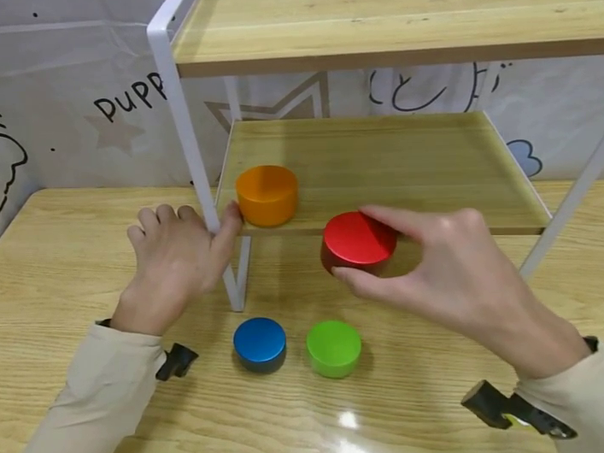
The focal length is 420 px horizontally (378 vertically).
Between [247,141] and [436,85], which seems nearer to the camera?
[247,141]

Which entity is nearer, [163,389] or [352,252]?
[352,252]

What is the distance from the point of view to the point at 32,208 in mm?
629

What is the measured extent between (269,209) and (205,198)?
58mm

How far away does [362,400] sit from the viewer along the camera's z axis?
1.391ft

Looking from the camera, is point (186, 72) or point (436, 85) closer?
point (186, 72)

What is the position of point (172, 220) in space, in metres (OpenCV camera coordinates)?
(-0.119, -0.006, 0.376)

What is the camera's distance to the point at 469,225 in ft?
0.908

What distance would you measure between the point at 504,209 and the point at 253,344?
0.267m

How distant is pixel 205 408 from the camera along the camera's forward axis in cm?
41.3

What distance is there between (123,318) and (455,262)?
238 mm

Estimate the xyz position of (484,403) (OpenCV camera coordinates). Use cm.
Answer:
(12.5, 13.6, 31.5)

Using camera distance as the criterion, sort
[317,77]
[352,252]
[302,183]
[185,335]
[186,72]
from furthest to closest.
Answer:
[317,77], [185,335], [302,183], [352,252], [186,72]

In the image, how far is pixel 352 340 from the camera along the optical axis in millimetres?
428

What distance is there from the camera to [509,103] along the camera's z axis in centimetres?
58.2

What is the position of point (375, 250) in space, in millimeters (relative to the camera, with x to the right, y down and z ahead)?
(53, 20, 319)

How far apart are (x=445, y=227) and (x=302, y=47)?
0.496 feet

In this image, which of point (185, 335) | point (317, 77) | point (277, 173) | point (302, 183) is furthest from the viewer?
point (317, 77)

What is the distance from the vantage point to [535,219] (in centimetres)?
38.2

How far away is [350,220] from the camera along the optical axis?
13.20 inches

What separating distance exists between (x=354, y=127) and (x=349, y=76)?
0.302 feet

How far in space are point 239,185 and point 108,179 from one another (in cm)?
39.3

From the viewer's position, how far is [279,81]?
0.525 meters
